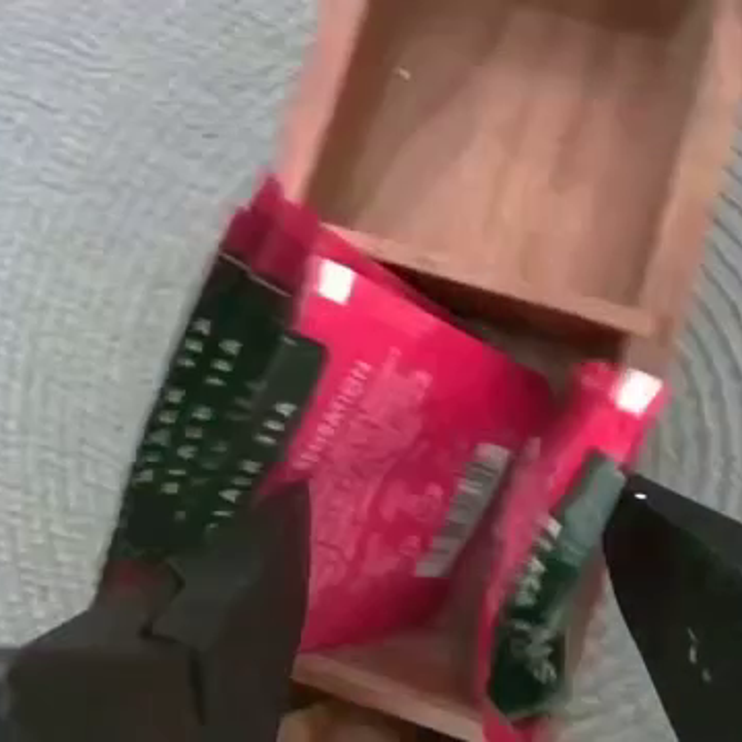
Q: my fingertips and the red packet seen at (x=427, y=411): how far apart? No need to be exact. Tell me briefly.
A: roughly 14 millimeters
